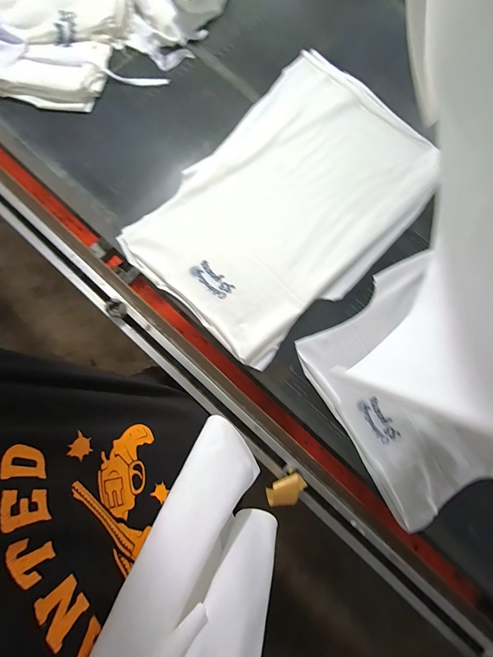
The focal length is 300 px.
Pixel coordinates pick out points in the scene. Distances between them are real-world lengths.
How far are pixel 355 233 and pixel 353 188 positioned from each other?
12.8 cm

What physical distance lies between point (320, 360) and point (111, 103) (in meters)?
0.85

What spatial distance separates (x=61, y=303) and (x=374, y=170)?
1494 mm

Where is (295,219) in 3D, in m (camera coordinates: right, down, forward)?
(0.121, -0.272, 0.740)

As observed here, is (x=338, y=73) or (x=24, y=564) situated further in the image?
(x=338, y=73)

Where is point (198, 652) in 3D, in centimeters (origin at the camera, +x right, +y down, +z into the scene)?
(-3.1, 20.7, 19.0)

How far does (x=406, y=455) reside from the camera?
2.136ft

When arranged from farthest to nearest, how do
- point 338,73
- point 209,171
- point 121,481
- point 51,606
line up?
point 338,73
point 209,171
point 121,481
point 51,606

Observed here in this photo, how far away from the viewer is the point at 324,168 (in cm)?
76.7

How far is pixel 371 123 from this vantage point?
799mm

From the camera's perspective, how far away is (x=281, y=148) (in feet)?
2.50

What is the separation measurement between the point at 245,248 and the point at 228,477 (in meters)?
0.53

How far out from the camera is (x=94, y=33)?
78.9 centimetres

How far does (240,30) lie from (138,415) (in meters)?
1.07

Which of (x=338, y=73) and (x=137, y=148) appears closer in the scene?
(x=137, y=148)

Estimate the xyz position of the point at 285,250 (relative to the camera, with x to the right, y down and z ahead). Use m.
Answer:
(0.095, -0.189, 0.718)

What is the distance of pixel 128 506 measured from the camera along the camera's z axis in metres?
0.26

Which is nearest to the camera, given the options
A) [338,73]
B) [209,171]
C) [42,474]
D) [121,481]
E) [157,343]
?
[42,474]

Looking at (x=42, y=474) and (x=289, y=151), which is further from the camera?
(x=289, y=151)

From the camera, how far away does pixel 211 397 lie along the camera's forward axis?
661 millimetres

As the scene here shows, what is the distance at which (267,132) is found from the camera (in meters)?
0.76

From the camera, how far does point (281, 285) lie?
2.304 feet

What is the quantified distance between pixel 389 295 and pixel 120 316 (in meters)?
0.62
